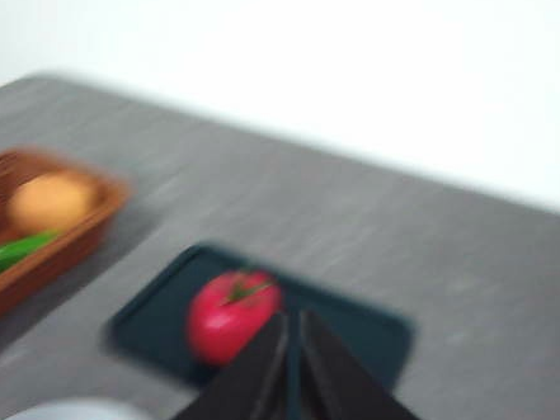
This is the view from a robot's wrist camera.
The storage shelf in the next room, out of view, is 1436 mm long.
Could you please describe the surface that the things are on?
They are on a plain grey surface, like a tabletop.
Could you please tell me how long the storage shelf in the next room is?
The storage shelf in the next room is 1436 mm long.
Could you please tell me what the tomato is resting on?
A dark tray.
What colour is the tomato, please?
The tomato is red with a green stem.
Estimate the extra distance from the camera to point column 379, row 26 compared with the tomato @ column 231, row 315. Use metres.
0.225m
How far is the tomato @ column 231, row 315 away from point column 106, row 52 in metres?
0.630m
